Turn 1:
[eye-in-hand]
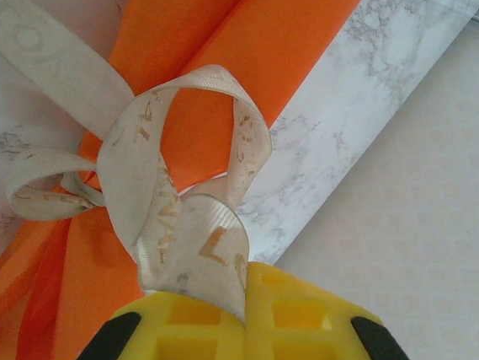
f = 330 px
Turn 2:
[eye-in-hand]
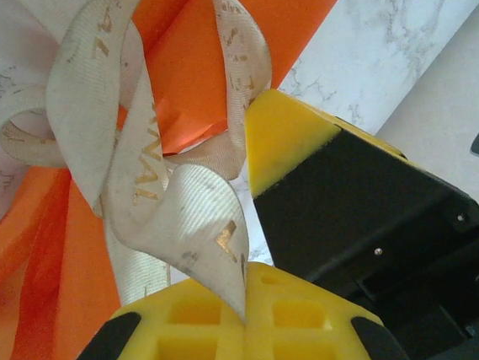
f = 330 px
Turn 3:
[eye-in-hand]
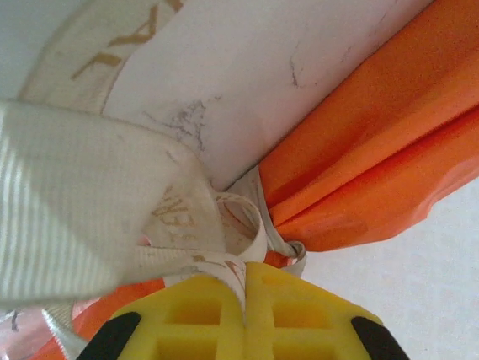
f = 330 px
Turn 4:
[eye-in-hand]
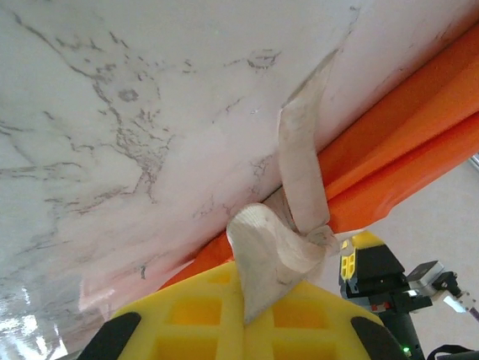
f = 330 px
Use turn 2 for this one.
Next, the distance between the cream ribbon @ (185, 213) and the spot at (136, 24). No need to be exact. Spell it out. eighty-five millimetres
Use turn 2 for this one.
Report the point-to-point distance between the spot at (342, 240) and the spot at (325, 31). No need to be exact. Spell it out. two hundred twenty-three millimetres
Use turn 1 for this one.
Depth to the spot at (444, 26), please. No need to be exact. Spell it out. four hundred sixty-nine millimetres
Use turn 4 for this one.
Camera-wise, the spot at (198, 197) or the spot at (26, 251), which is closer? the spot at (26, 251)
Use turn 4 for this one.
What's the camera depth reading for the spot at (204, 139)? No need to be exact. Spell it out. one hundred twenty-five millimetres
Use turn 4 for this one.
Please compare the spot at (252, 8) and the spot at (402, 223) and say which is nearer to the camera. the spot at (252, 8)
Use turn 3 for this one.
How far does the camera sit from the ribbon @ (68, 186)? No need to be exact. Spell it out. fifty-five millimetres
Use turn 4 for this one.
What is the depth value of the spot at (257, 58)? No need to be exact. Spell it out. one hundred one millimetres
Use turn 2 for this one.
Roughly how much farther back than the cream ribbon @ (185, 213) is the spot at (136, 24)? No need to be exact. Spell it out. forty-nine millimetres
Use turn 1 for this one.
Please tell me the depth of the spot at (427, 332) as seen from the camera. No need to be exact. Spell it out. five hundred sixty-nine millimetres
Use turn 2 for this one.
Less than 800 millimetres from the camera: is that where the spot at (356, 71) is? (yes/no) yes
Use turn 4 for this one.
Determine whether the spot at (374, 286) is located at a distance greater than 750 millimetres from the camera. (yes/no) no
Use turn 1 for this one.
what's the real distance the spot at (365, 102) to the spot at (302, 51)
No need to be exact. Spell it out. three hundred thirty-five millimetres
